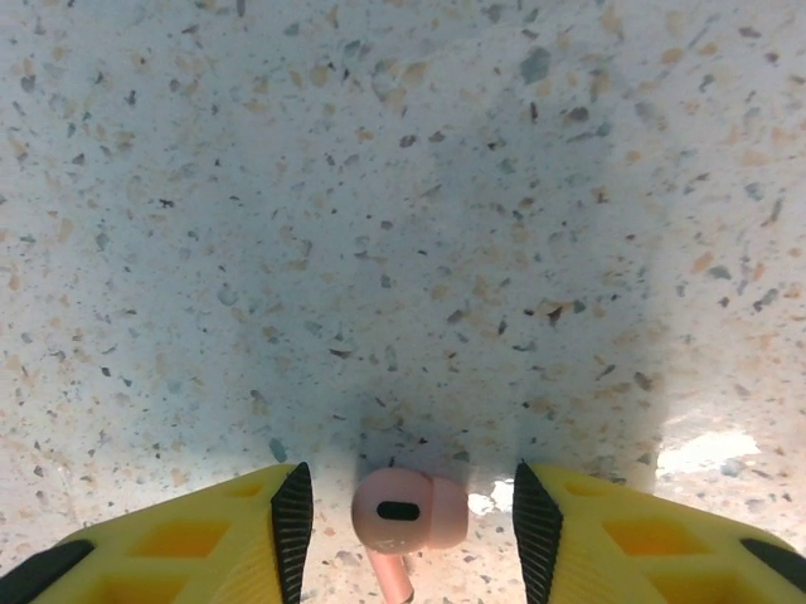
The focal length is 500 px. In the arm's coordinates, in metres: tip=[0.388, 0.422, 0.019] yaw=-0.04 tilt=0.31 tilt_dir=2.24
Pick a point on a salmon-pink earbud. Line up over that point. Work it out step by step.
Salmon-pink earbud: pixel (401, 512)
Spot straight below the gripper: (412, 490)
Error right in the picture ≈ 0.000 m
Error up in the picture ≈ 0.001 m
Picture right, in the arm's axes = (cos(yaw), sin(yaw)) = (cos(-0.04), sin(-0.04)) = (0.999, -0.040)
Picture up, in the arm's axes = (-sin(yaw), cos(yaw)) = (0.040, 0.999)
Move = error right · picture right + error up · picture up = 0.000 · (0.999, -0.040) + 0.001 · (0.040, 0.999) = (0.000, 0.001) m
Target = tip + move = (0.388, 0.422) + (0.000, 0.001) = (0.388, 0.423) m
Length of the move = √(0.000² + 0.001²) = 0.001 m
Lined up before the move (within 0.02 m)? 0.001 < 0.02, so yes
